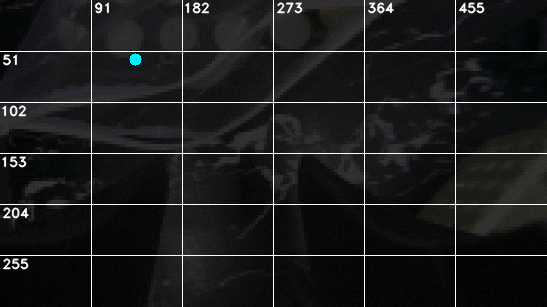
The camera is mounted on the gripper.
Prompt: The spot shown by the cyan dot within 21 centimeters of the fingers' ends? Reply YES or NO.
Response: YES.

